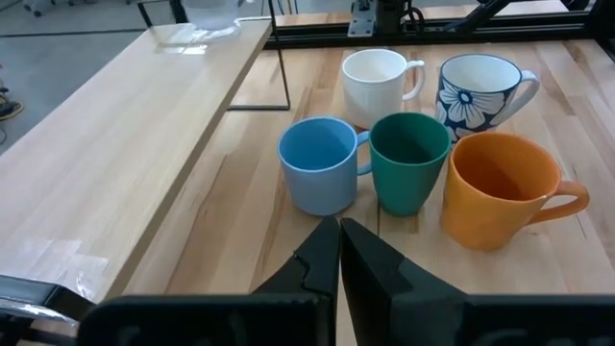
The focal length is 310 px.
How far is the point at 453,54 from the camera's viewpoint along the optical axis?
2.046 ft

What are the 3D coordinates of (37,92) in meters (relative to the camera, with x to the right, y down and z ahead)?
(-2.413, -0.739, 2.730)

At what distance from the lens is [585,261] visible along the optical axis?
31.6 cm

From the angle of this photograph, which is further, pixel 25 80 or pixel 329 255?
pixel 25 80

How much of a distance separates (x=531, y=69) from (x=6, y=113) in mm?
3548

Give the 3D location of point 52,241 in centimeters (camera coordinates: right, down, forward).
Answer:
(-19.3, 4.9, 23.0)

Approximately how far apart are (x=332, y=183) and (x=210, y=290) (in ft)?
0.598

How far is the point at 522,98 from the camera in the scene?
1.259 feet

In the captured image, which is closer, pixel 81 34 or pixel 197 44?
pixel 197 44

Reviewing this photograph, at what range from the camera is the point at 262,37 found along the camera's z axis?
421 millimetres

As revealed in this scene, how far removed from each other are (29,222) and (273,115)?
0.378 metres

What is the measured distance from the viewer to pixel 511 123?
1.539ft

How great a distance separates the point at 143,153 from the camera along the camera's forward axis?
288 mm

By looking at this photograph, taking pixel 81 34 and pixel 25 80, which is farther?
pixel 81 34

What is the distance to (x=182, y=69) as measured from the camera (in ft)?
1.272

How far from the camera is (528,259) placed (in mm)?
325

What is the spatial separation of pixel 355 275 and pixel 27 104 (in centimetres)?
355.2

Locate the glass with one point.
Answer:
(211, 13)
